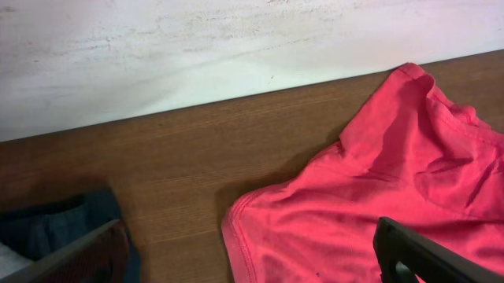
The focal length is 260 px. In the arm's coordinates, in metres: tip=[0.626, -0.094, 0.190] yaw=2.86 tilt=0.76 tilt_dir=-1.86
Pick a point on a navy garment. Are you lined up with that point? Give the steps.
Navy garment: pixel (41, 227)
Where the gripper would land if lowered straight down: (249, 225)
Error right in the picture ≈ -0.184 m
Error up in the picture ≈ -0.004 m
Picture right, in the arm's axes = (cos(yaw), sin(yaw)) = (cos(2.86), sin(2.86)) = (-0.961, 0.278)
Picture up, in the arm's axes = (-sin(yaw), cos(yaw)) = (-0.278, -0.961)
Move = error right * picture right + error up * picture up = -0.184 * (-0.961, 0.278) + (-0.004) * (-0.278, -0.961) = (0.178, -0.047) m
Target = tip + move = (0.626, -0.094) + (0.178, -0.047) = (0.804, -0.141) m
Distance to move = sqrt(0.178^2 + (-0.047)^2) = 0.184 m
Lined up (within 0.02 m)? 0.184 >= 0.02, so no
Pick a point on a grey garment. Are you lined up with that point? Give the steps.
Grey garment: pixel (14, 262)
Where the gripper would land if lowered straight down: (249, 225)
Error right in the picture ≈ -0.192 m
Error up in the picture ≈ -0.032 m
Picture right, in the arm's axes = (cos(yaw), sin(yaw)) = (cos(2.86), sin(2.86)) = (-0.961, 0.278)
Picture up, in the arm's axes = (-sin(yaw), cos(yaw)) = (-0.278, -0.961)
Move = error right * picture right + error up * picture up = -0.192 * (-0.961, 0.278) + (-0.032) * (-0.278, -0.961) = (0.193, -0.023) m
Target = tip + move = (0.626, -0.094) + (0.193, -0.023) = (0.819, -0.117) m
Distance to move = sqrt(0.193^2 + (-0.023)^2) = 0.194 m
Lined up (within 0.02 m)? 0.194 >= 0.02, so no
